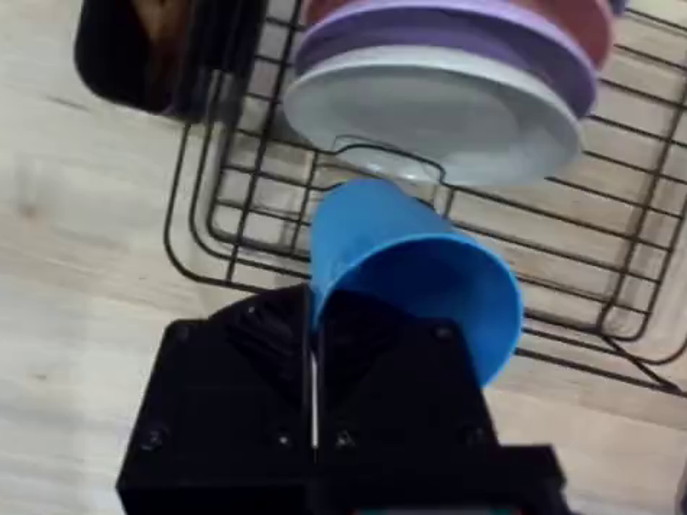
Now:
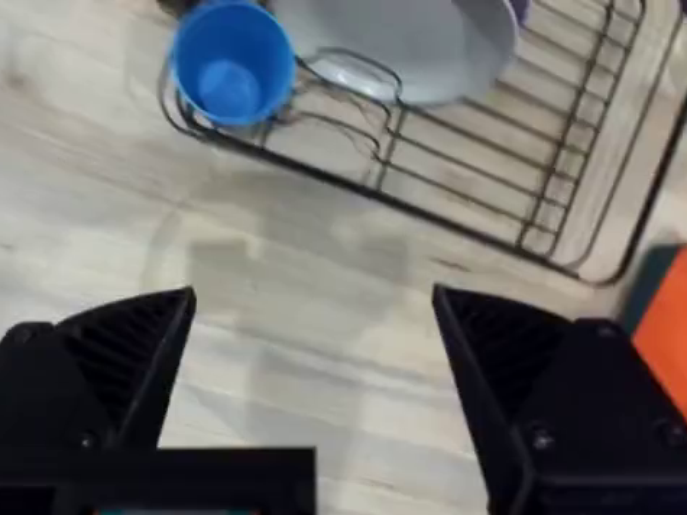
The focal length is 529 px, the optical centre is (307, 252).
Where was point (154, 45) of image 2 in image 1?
[163, 153]
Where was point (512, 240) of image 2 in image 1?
[590, 321]
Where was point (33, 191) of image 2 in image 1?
[58, 319]
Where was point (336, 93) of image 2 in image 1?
[368, 184]
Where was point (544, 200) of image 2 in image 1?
[629, 273]
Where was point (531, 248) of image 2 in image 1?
[614, 330]
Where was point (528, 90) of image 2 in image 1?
[603, 147]
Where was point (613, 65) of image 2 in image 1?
out of view
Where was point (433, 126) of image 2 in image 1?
[487, 203]
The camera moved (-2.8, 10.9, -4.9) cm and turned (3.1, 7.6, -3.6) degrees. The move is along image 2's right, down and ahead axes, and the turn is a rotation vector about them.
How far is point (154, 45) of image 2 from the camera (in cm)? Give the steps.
In image 1: (163, 153)
Lens distortion: small
With the camera's turn undone = (163, 153) rotated by (-3.1, -7.6, 3.6) degrees = (92, 167)
Shift in y = 167 - 45 = 122 px
Pixels from centre = 167 - 252 = -85 px
Depth = (focal length · move down - pixels from centre · move ahead) / shift = (529 · 10.9 - (-85) · (-4.9)) / 122 = (5766.1 - 416.5) / 122 = 5349.6 / 122 = 43.8 cm
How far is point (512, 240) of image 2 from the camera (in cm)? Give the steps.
In image 1: (590, 321)
Lens distortion: small
With the camera's turn undone = (590, 321) rotated by (-3.1, -7.6, 3.6) degrees = (502, 360)
Shift in y = 360 - 240 = 120 px
Pixels from centre = 360 - 252 = 108 px
Depth = (focal length · move down - pixels from centre · move ahead) / shift = (529 · 10.9 - 108 · (-4.9)) / 120 = (5766.1 - (-529.2)) / 120 = 6295.3 / 120 = 52.5 cm
